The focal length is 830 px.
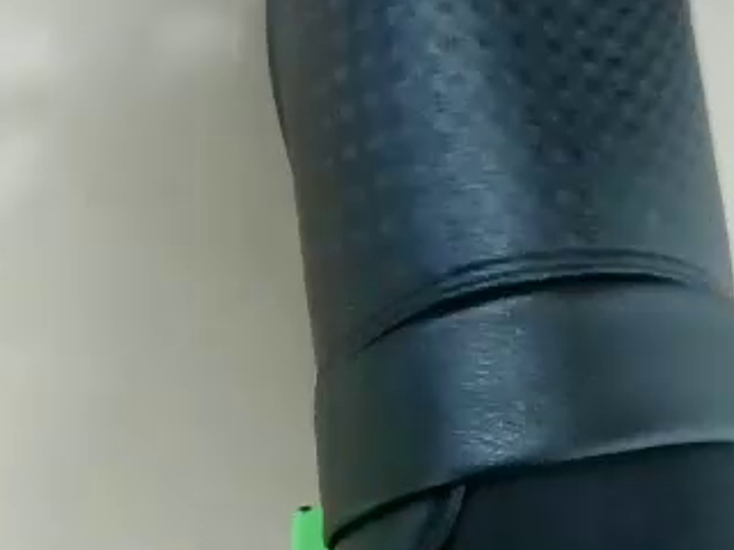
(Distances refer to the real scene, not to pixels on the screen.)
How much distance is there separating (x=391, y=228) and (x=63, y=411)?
5.23 inches

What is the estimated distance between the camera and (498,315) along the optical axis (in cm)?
10.2

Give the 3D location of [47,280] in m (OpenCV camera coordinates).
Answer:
(-0.080, 0.000, 0.199)

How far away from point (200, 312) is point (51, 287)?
0.127 feet

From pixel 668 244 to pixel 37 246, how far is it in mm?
150

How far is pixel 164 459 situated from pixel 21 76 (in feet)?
0.351

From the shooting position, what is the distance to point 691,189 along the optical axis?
0.379 ft

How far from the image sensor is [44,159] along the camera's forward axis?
19.0cm

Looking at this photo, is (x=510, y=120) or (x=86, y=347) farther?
(x=86, y=347)

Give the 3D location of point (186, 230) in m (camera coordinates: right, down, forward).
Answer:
(-0.044, -0.011, 0.202)

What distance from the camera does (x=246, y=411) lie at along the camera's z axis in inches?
8.56

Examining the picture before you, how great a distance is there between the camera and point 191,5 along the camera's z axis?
0.187 metres

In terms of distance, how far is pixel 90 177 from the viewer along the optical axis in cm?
19.4

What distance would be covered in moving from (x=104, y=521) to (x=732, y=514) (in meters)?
0.177

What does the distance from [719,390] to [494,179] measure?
0.131 ft

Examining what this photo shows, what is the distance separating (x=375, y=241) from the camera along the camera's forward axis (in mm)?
115

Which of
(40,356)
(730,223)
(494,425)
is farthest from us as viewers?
(730,223)

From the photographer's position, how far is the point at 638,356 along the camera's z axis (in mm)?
99

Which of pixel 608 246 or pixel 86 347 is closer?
pixel 608 246

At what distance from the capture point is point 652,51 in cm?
11.9

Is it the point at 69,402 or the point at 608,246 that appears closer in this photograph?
the point at 608,246

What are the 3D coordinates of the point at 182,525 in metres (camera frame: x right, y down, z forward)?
(-0.052, 0.070, 0.223)

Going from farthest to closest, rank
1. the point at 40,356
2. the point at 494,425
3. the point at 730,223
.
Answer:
1. the point at 730,223
2. the point at 40,356
3. the point at 494,425
